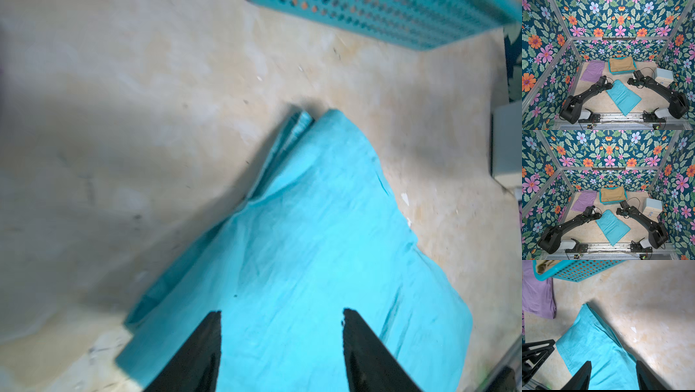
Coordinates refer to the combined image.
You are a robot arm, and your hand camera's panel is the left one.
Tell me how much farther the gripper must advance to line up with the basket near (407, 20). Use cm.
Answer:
20.6
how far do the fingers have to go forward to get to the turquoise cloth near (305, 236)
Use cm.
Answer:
6.3
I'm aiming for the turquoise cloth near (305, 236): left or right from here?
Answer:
right
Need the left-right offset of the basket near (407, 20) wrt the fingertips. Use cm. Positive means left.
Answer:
-11.7
